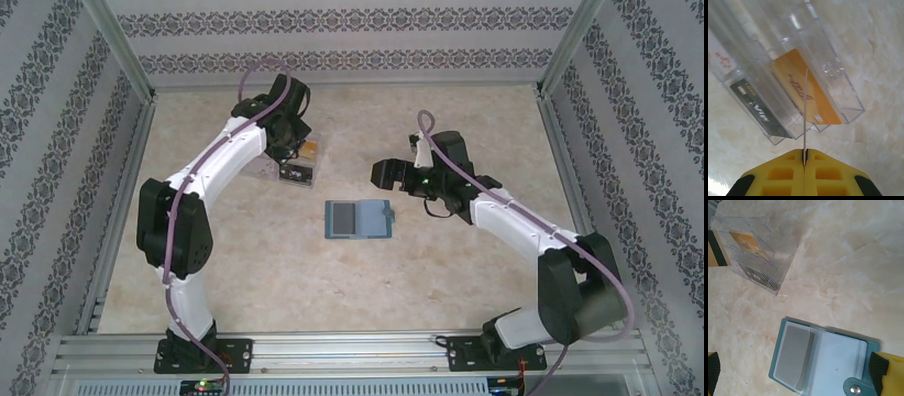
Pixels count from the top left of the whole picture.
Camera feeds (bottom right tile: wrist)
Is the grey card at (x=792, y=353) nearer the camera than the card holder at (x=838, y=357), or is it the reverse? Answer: That would be the card holder.
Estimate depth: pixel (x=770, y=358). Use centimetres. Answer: Pixel (x=770, y=358) sits about 28.6 cm away.
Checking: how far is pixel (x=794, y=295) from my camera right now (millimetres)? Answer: 289 mm, roughly.
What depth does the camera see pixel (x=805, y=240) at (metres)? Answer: Approximately 0.303 m.
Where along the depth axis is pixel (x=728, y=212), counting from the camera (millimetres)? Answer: The depth is 547 mm.
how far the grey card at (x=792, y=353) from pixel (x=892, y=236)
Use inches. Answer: Best guess: 8.6 in.
